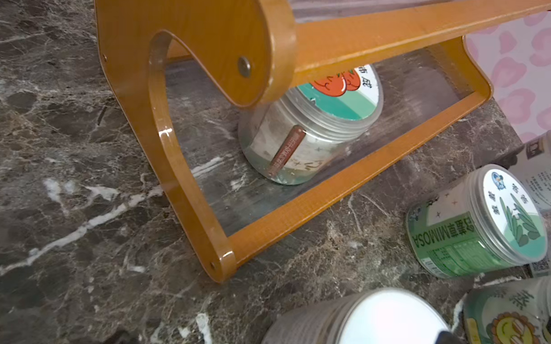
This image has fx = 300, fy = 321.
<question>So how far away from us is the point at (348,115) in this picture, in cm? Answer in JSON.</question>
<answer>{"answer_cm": 19.2}</answer>
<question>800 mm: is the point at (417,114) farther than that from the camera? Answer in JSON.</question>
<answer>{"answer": false}</answer>
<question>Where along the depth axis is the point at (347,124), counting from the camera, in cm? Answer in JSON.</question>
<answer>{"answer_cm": 19.1}</answer>
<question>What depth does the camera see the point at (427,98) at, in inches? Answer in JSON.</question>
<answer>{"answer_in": 17.1}</answer>
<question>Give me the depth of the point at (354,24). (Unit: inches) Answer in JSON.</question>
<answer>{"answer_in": 5.2}</answer>
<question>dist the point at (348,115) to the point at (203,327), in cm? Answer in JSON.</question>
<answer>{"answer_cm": 16.3}</answer>
